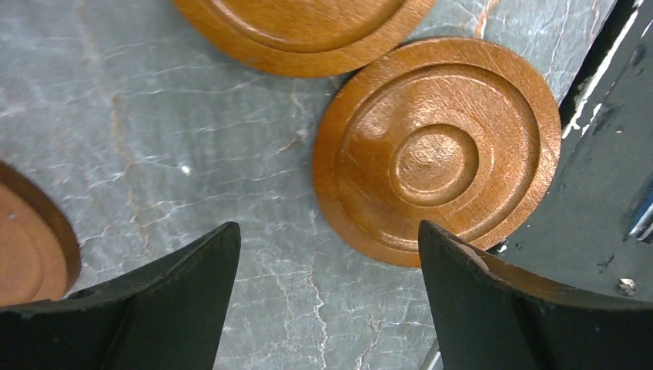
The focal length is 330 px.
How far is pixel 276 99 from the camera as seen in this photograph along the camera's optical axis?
14.3cm

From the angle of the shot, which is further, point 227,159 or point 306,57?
point 227,159

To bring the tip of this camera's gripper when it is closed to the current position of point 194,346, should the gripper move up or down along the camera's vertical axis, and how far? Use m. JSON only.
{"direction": "down", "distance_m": 0.030}

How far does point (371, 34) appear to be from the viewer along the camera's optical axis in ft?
0.401

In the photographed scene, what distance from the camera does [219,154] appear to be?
0.154 metres

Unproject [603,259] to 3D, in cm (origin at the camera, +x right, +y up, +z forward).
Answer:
(14.8, -4.0, 18.0)

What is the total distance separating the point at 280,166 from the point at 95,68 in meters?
0.086

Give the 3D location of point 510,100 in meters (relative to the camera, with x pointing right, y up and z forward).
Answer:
(0.074, 0.035, 0.137)

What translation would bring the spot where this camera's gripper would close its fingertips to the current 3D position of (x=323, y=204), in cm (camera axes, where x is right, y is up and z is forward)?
(-0.2, 1.0, 0.6)

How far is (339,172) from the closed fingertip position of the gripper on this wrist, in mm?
25

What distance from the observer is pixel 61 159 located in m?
0.154

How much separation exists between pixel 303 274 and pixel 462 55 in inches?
5.29

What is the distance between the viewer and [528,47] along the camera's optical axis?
135 mm

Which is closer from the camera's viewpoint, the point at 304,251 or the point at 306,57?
the point at 306,57

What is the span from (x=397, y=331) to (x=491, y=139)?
13.3 centimetres

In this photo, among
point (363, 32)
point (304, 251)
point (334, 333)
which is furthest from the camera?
point (334, 333)

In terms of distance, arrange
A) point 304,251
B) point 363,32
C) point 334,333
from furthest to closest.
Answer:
point 334,333, point 304,251, point 363,32

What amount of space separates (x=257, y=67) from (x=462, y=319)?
112mm

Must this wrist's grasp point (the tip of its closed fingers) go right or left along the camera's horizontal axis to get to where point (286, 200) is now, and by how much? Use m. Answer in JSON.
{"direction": "left", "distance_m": 0.020}

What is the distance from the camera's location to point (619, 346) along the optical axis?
4.9 centimetres

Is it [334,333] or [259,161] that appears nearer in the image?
[259,161]

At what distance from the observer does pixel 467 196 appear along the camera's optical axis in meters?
0.157

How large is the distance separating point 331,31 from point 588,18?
103 mm

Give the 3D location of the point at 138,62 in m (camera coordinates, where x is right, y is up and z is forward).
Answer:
(-0.079, 0.051, 0.135)

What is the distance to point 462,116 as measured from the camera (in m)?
0.140

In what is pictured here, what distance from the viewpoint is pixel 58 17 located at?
0.127 metres

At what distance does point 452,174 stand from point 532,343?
98 millimetres
